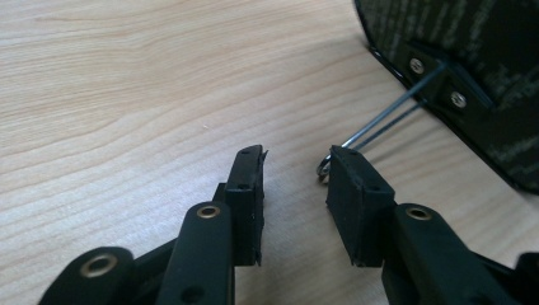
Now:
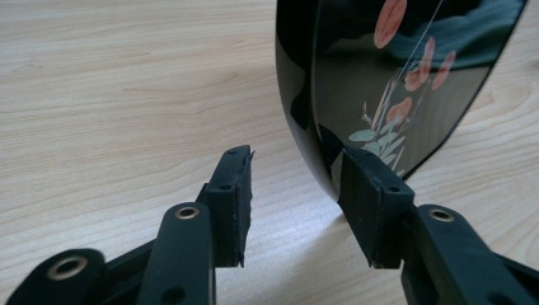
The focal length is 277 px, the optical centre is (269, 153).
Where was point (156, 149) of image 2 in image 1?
[82, 101]
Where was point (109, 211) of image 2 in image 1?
[8, 197]
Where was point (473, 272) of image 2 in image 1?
on the gripper
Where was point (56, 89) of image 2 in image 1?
out of view
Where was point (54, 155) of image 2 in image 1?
out of view
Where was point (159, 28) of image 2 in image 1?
out of view
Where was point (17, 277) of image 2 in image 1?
out of view
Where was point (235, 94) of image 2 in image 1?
[196, 20]
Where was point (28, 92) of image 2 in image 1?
out of view
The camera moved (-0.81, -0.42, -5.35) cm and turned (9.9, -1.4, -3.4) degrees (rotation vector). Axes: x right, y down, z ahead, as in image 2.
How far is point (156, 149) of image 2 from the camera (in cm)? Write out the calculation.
In image 1: (82, 101)
Lens distortion: small
With the camera's turn undone = (82, 101) rotated by (-9.9, 1.4, 3.4) degrees = (97, 140)
Disparity in x = 97 − 156 = -59 px
Pixels from centre = 97 − 269 = -172 px
Depth = (focal length × move right − pixels from centre × move ahead) ÷ disparity = (277 × (-0.81) − (-172) × (-5.35)) ÷ (-59) = (-224.37 − 920.2) ÷ (-59) = -1144.57 ÷ (-59) = 19.4 cm
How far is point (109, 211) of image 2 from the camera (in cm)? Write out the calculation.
In image 1: (8, 197)
Lens distortion: small
With the camera's turn undone = (8, 197) rotated by (-9.9, 1.4, 3.4) degrees = (7, 230)
Disparity in x = 7 − 109 = -102 px
Pixels from centre = 7 − 269 = -262 px
Depth = (focal length × move right − pixels from centre × move ahead) ÷ disparity = (277 × (-0.81) − (-262) × (-5.35)) ÷ (-102) = (-224.37 − 1401.7) ÷ (-102) = -1626.07 ÷ (-102) = 15.9 cm
